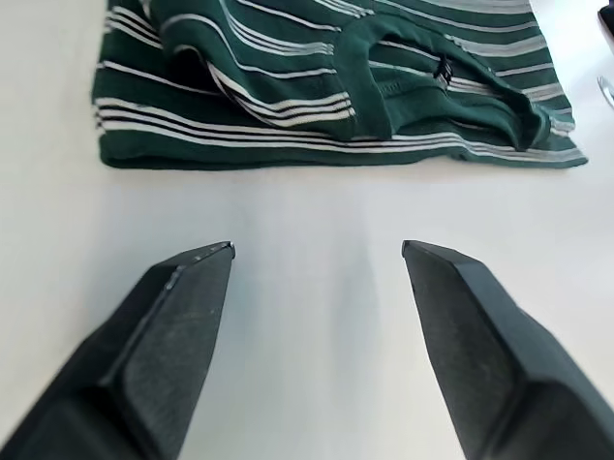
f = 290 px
Am I right that the spot at (x=378, y=119) is closer to the camera than the spot at (x=169, y=291), or not? Answer in JSON. Answer: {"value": false}
From the camera's point of view, which is nearer: the spot at (x=549, y=113) or the spot at (x=458, y=294)? Answer in JSON. Answer: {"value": "spot at (x=458, y=294)"}
For this image, is the camera closer to the spot at (x=90, y=256) or not, when compared with the spot at (x=316, y=118)? Answer in JSON. Answer: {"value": true}
Need depth of the spot at (x=347, y=91) from the camera. (Unit: inches) Answer in JSON. Answer: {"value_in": 5.9}
Find the distance between the spot at (x=316, y=118) and the spot at (x=549, y=113). (Unit: inches) Answer in JSON. Answer: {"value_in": 8.7}
